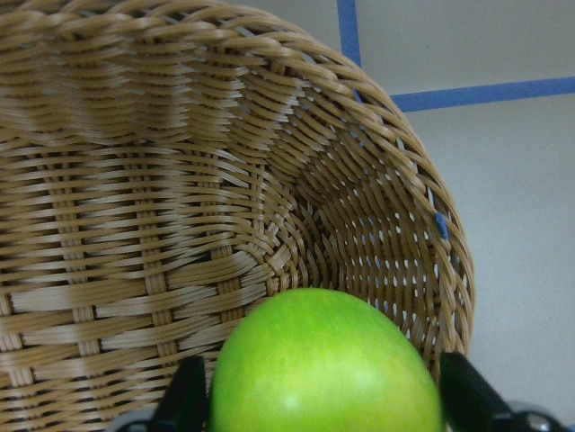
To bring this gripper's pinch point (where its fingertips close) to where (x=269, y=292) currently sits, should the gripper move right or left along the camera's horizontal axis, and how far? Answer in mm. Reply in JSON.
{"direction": "left", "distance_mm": 22}

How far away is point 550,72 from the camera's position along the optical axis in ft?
0.839

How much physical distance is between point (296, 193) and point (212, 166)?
0.045 meters

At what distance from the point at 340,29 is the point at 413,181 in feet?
0.334

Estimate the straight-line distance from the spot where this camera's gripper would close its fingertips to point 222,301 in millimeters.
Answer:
66

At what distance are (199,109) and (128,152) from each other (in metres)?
0.040

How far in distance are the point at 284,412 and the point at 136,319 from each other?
0.330 feet

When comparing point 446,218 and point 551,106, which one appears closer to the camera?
point 446,218

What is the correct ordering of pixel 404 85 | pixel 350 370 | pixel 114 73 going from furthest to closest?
pixel 404 85 > pixel 114 73 > pixel 350 370

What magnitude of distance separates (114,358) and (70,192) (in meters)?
0.080

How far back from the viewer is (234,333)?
0.158m

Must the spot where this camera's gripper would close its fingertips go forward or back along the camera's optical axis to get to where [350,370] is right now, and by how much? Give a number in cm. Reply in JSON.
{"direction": "back", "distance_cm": 2.7}

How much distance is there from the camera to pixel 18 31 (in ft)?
0.422

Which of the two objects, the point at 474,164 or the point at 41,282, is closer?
the point at 41,282

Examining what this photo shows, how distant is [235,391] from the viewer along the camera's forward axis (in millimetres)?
137

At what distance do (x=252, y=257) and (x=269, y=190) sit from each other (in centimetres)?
3.5

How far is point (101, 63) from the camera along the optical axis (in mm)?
148

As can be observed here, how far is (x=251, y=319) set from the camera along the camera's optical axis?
157 millimetres

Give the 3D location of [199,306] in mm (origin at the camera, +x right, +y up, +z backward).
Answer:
(-44, -44, -204)

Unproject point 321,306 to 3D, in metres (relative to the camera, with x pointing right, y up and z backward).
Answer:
(0.012, -0.033, -0.153)

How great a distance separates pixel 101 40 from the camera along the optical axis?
138mm

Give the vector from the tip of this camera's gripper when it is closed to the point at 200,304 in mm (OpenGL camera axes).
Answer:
(-55, 14, -44)

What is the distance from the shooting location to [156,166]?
0.194 m

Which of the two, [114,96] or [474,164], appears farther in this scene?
[474,164]

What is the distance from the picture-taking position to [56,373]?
0.624ft

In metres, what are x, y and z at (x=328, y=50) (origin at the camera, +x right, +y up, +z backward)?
(0.014, 0.061, -0.154)

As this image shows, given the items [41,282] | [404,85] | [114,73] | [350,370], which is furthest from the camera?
[404,85]
